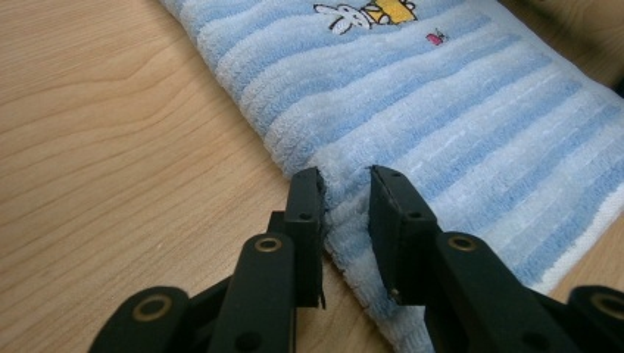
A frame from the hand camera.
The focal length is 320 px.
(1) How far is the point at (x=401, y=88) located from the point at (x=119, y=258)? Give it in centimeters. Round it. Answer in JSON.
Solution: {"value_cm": 11}
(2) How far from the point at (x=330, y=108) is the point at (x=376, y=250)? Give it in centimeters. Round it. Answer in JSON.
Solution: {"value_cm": 5}
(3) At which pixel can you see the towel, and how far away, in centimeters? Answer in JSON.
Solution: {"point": [456, 111], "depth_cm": 12}
